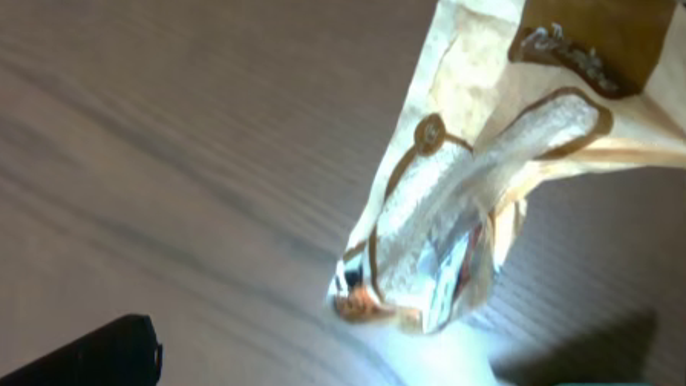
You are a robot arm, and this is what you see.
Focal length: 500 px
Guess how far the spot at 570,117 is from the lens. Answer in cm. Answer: 19.1 cm
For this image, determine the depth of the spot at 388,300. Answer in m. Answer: 0.245 m
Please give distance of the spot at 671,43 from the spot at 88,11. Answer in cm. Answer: 32.4 cm
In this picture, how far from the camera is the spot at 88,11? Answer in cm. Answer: 32.1 cm
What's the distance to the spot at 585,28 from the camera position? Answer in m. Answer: 0.202 m
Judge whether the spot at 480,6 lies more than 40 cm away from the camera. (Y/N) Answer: N
